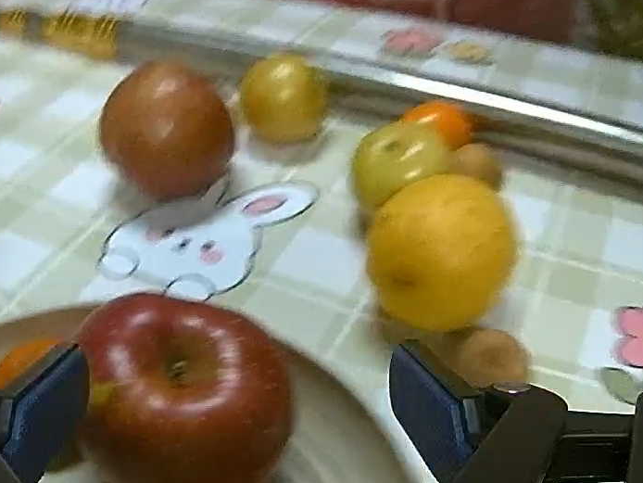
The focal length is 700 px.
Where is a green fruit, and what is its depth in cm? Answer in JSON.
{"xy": [402, 160], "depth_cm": 27.9}
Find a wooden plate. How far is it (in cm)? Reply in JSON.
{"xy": [365, 434], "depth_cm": 19.5}
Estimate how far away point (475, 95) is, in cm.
33.7
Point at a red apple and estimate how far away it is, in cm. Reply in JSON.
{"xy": [184, 401], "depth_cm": 17.0}
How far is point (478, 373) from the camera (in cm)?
21.4
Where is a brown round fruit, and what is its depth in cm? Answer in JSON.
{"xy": [166, 128], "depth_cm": 30.6}
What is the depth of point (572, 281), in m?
0.265
